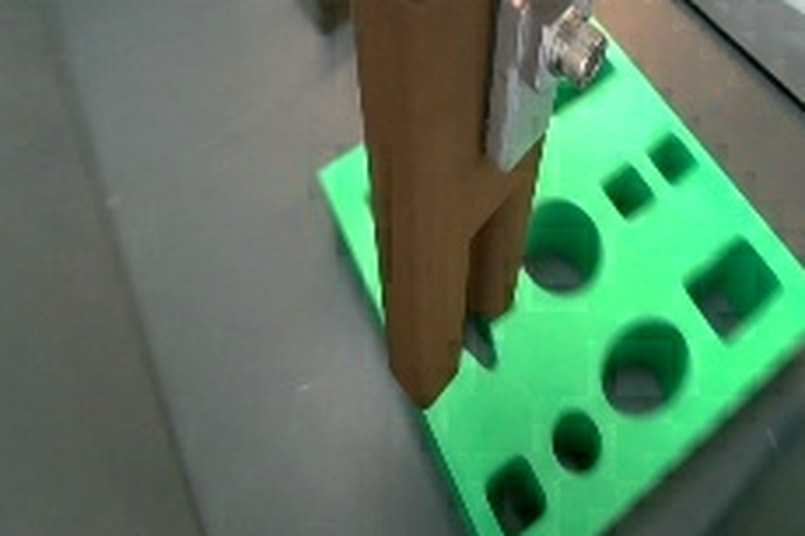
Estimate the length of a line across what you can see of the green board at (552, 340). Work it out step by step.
Real size: about 22.7 cm
Opposite edges: (435, 450), (725, 180)
Apparent size = sqrt((725 - 435)^2 + (450 - 180)^2) = 396 px
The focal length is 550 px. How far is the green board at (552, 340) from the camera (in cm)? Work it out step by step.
Distance from the camera = focal length * real size / apparent size = 550 * 22.7 / 396 = 31.5 cm
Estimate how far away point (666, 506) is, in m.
0.319
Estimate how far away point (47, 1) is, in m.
0.530
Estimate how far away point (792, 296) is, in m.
0.321
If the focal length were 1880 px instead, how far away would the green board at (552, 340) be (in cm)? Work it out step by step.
Distance from the camera = focal length * real size / apparent size = 1880 * 22.7 / 396 = 107.8 cm
